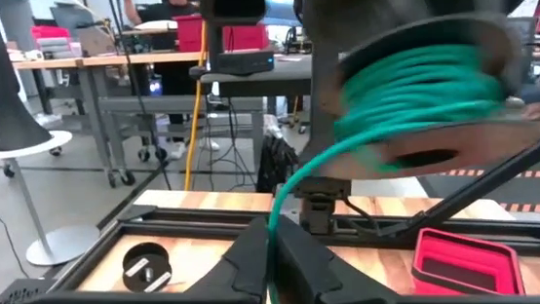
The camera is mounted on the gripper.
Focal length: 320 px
Which way across the photo must the small dark spool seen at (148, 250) be dragged so that it reaches the red box seen at (462, 265)? Answer right or left. Format: JSON
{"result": "right"}
Would the small dark spool turn out too wide for fingers spreading to 2 in? Format: JSON
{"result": true}
